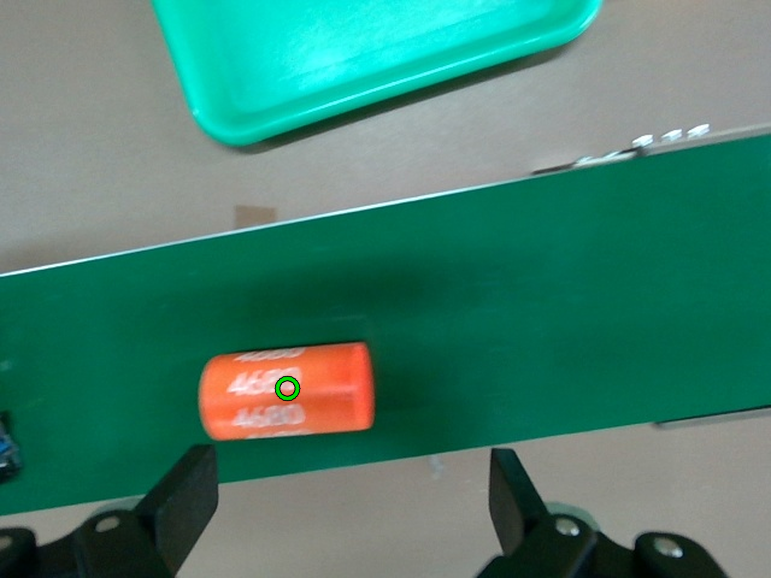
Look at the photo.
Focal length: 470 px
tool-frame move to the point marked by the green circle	left by 3.7 centimeters, up by 0.6 centimeters, forward by 6.2 centimeters
